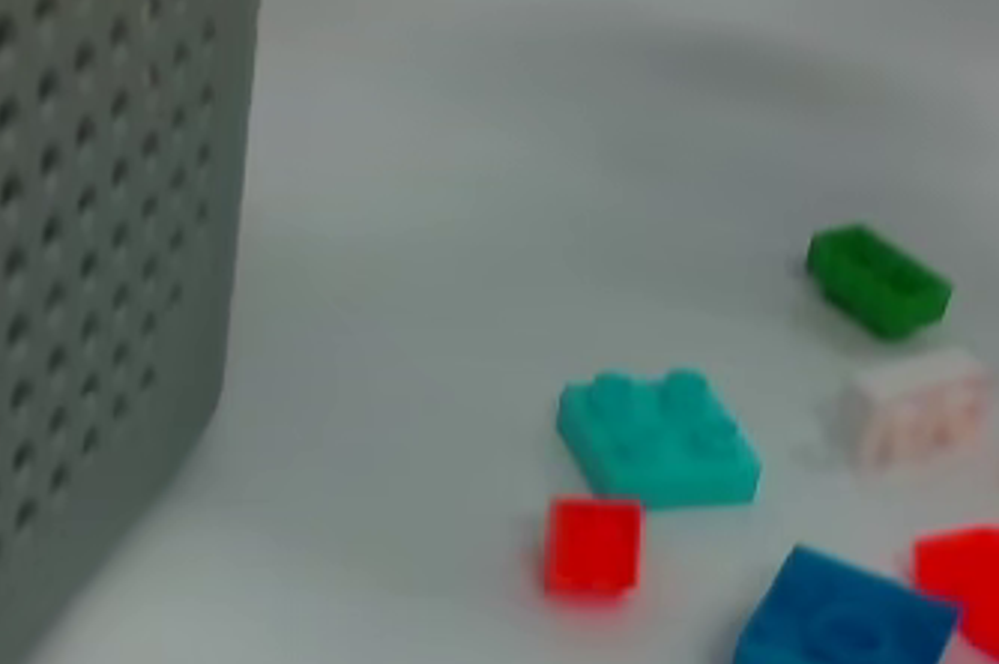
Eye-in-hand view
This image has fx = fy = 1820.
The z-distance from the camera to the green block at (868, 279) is 16 inches.
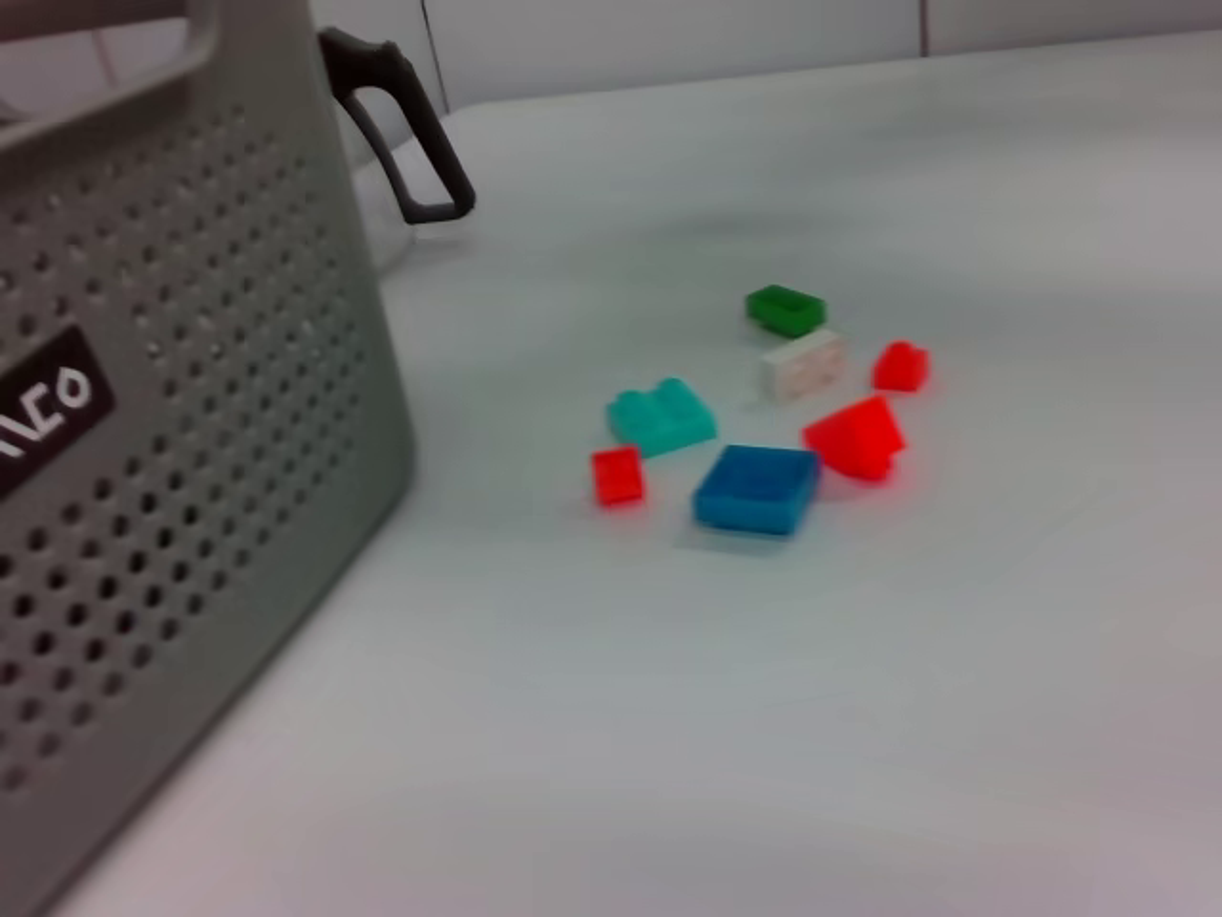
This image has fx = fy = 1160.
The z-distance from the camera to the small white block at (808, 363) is 17 inches.
